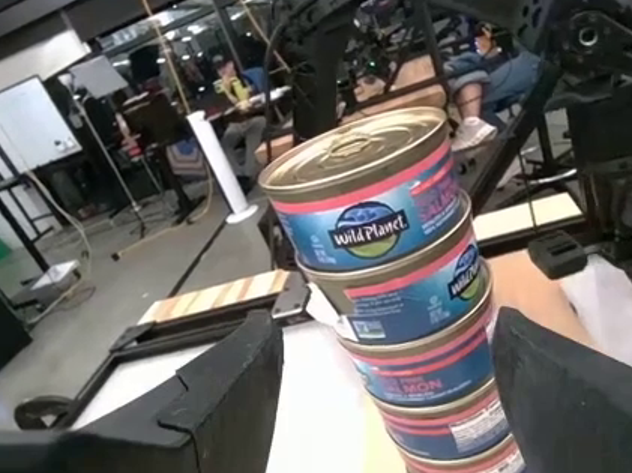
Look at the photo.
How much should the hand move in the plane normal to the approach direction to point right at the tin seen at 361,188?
Shift 0.4 centimetres left and 2.4 centimetres up.
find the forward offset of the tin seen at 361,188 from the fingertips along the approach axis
It's 4.3 centimetres.
